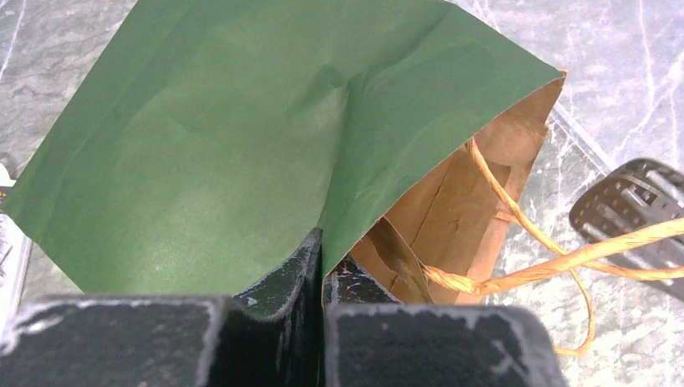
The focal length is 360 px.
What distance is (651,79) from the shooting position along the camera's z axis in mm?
347

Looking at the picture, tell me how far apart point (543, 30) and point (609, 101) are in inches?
3.70

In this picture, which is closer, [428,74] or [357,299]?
[357,299]

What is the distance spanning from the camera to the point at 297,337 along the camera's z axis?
6.4 centimetres

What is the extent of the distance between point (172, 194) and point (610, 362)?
370mm

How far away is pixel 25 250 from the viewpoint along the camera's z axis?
12.14 inches

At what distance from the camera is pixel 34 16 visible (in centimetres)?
34.9

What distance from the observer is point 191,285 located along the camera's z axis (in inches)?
8.01

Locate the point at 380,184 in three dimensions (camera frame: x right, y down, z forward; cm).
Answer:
(1.3, -0.3, 12.4)

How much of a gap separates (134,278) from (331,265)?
6.57 inches

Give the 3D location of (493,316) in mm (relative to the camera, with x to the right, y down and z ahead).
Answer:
(14, 11, 33)

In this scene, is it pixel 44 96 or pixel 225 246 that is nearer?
pixel 225 246

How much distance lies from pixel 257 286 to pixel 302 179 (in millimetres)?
116

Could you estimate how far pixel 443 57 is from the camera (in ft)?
0.511

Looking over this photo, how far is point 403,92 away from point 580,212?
0.124 metres

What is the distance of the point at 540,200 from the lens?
12.79 inches

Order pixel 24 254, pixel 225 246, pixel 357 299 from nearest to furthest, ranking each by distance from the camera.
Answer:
pixel 357 299 → pixel 225 246 → pixel 24 254

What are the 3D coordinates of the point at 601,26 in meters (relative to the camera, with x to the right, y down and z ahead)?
(0.259, -0.167, 0.356)

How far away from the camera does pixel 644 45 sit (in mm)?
353

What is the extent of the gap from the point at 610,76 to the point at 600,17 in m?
0.063

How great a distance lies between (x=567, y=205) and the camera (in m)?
0.325

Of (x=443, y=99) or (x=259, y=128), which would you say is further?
(x=259, y=128)

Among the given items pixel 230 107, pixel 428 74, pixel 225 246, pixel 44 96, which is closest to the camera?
pixel 428 74
